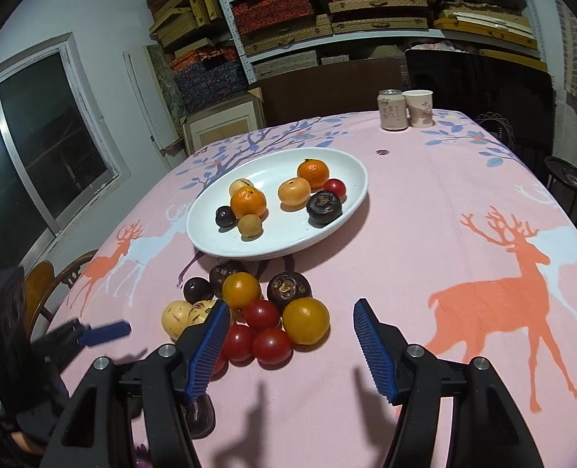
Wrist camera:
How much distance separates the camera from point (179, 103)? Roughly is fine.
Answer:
152 centimeters
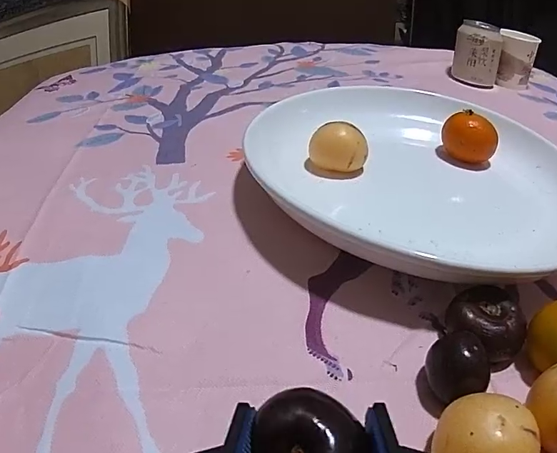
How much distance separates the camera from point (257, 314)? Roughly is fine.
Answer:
21 centimeters
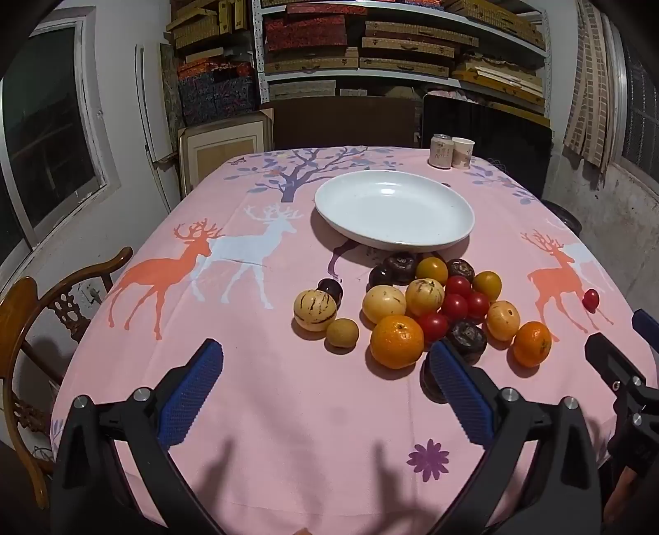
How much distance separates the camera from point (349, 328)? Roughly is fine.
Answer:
22 centimeters
